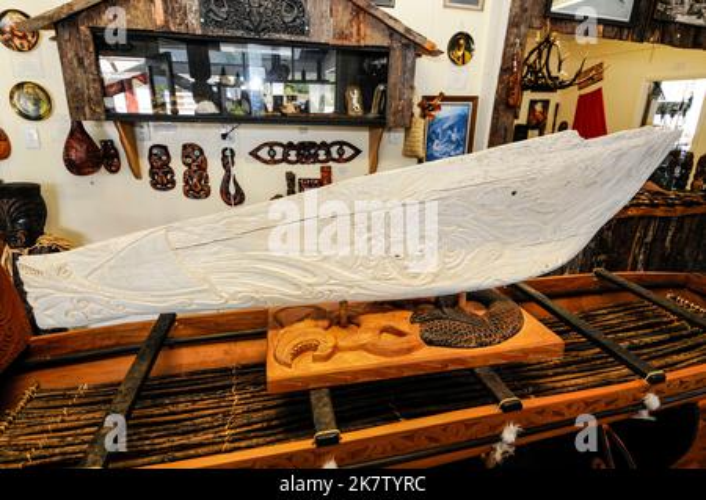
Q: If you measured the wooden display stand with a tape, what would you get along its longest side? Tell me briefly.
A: Maybe 0.77m.
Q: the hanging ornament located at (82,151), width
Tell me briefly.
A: About 0.16m across.
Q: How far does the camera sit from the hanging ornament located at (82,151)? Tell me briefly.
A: It's 2.00m away.
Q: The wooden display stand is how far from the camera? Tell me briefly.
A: I'd say 1.13m.
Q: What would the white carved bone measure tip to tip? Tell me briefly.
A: It comes to about 1.78m.
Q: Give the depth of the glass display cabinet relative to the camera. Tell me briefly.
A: Its depth is about 2.03m.
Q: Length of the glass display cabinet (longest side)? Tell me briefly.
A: Looks like 1.33m.
